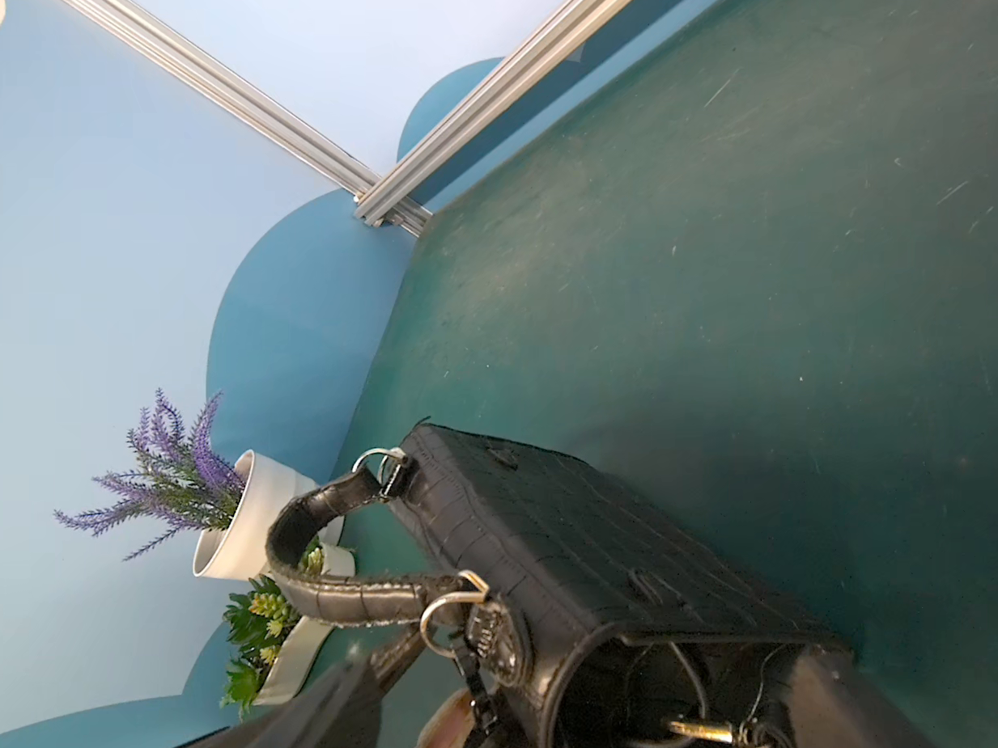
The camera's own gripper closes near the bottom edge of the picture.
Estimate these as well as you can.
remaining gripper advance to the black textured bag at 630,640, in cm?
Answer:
It's 4.9 cm.
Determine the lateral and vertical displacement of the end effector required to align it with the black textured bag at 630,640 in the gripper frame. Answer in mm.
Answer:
It's 17 mm right and 38 mm down in the gripper's frame.
